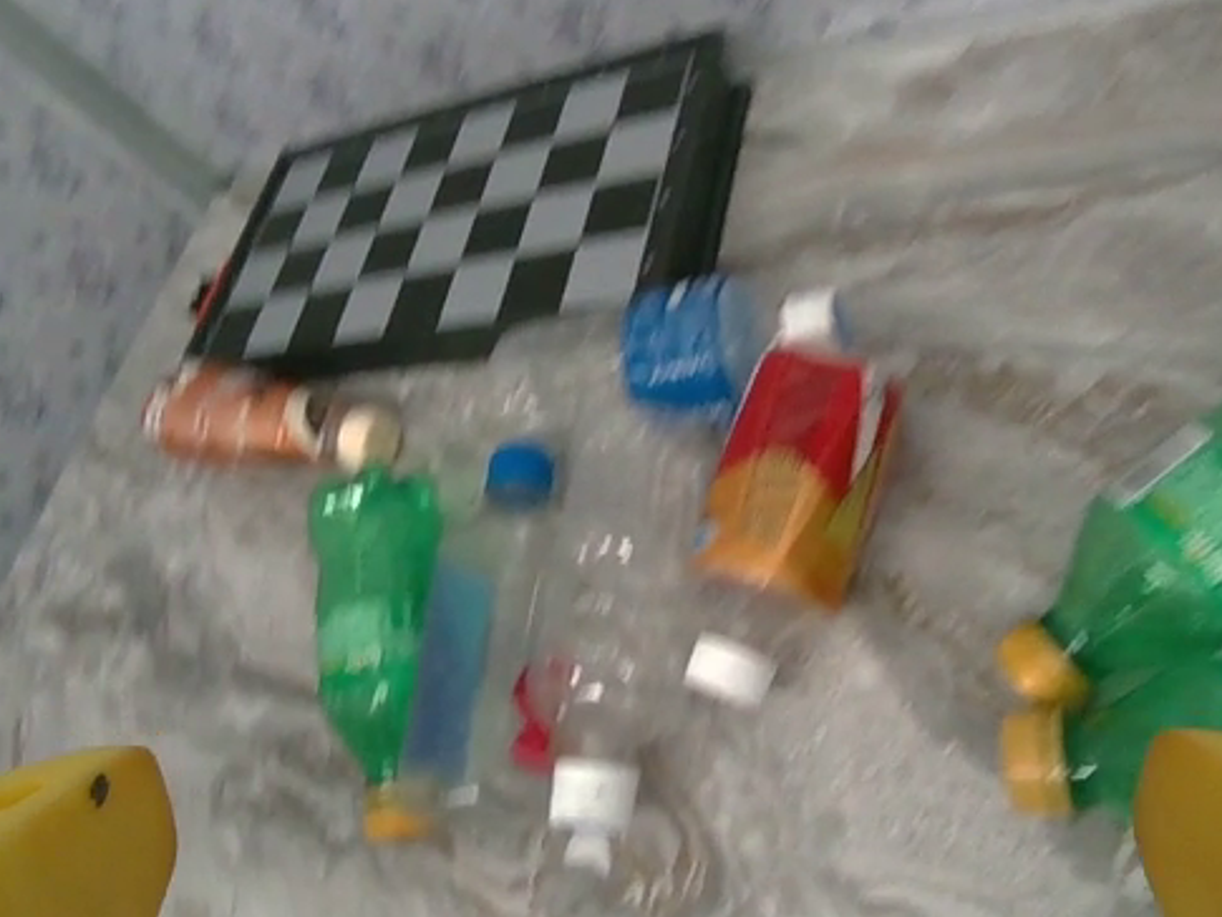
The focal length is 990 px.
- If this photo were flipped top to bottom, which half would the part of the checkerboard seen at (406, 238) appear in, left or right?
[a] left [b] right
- a
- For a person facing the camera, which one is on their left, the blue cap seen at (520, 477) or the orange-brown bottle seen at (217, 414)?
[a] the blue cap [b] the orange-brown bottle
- a
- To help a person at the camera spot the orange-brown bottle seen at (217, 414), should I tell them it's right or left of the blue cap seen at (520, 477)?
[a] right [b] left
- b
